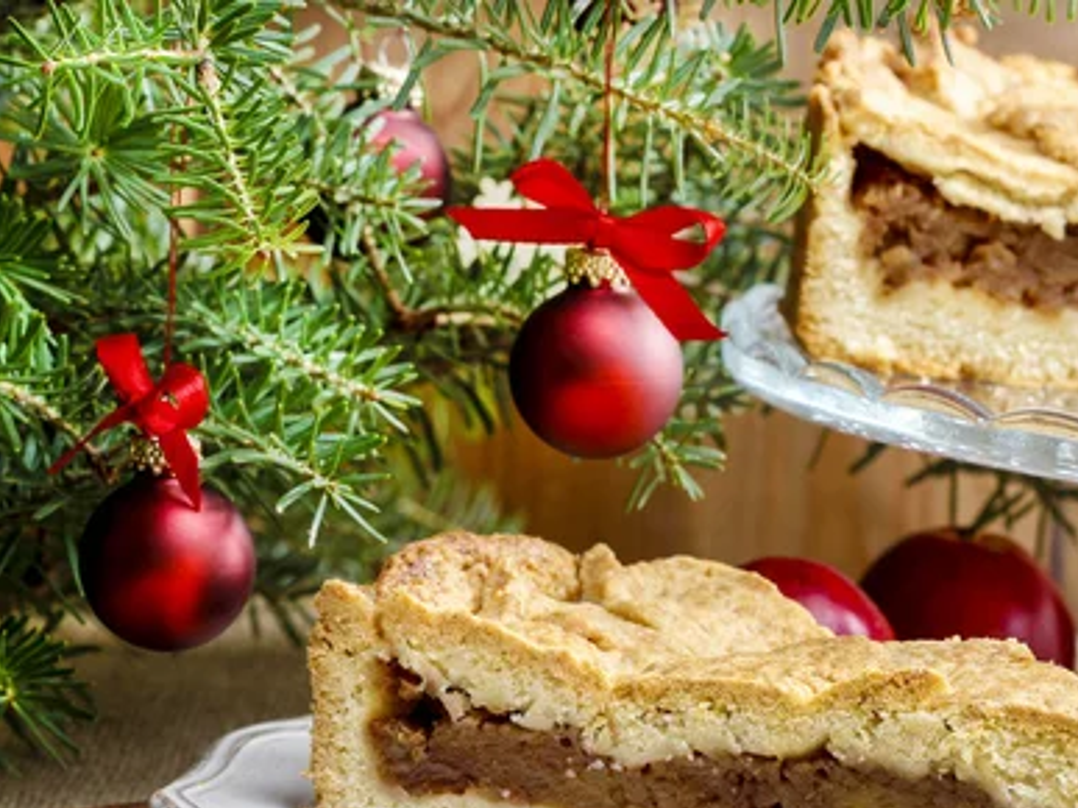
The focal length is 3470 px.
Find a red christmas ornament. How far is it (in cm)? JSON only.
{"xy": [600, 324], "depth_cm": 66.6}
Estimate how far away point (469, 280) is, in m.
0.767
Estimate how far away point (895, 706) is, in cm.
63.2
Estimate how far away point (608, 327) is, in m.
0.666
